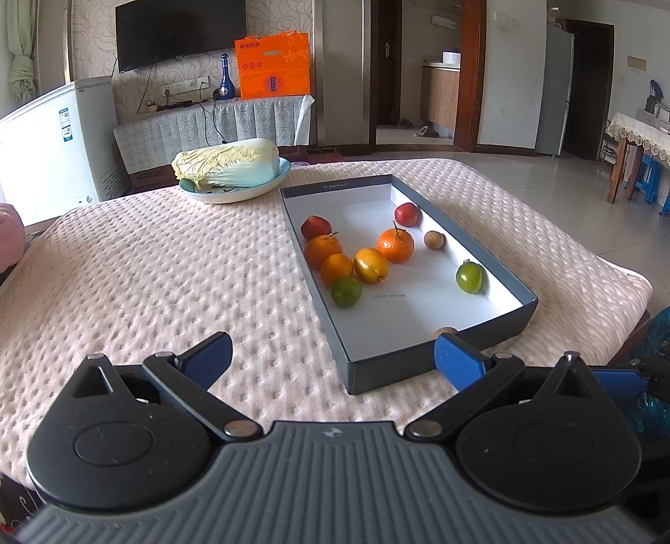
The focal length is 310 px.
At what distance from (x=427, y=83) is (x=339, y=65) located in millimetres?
1645

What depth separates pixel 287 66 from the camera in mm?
1468

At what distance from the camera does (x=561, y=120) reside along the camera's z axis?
7.988 feet

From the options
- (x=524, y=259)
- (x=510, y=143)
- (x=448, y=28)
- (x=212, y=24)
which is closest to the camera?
(x=524, y=259)

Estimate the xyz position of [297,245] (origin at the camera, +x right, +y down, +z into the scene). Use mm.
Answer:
(-38, -17, 318)

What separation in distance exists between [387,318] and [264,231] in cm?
21.4

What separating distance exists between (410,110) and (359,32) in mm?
1708

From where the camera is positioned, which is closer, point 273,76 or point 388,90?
point 273,76

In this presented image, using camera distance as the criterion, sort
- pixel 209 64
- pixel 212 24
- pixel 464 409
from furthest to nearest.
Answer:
pixel 209 64 → pixel 212 24 → pixel 464 409

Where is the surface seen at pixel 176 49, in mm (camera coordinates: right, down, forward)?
(-1031, -1394, 1497)

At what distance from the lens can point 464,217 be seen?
0.436 m

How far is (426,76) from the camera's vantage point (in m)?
2.959

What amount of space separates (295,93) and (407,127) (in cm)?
201.1

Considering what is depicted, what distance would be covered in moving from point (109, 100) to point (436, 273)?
221.4 centimetres

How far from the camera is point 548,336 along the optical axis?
231 mm

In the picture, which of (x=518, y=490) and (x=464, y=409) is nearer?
(x=518, y=490)

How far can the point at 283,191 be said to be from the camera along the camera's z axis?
1.386 feet

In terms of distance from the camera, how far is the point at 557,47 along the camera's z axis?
1.911 m

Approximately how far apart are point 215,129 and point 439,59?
282.0cm

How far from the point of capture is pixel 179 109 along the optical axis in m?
1.554

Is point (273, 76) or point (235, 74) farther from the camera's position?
point (235, 74)

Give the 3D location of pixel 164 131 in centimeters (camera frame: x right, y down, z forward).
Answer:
(-98.7, -76.6, 151.5)

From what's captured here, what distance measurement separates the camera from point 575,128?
8.927 ft
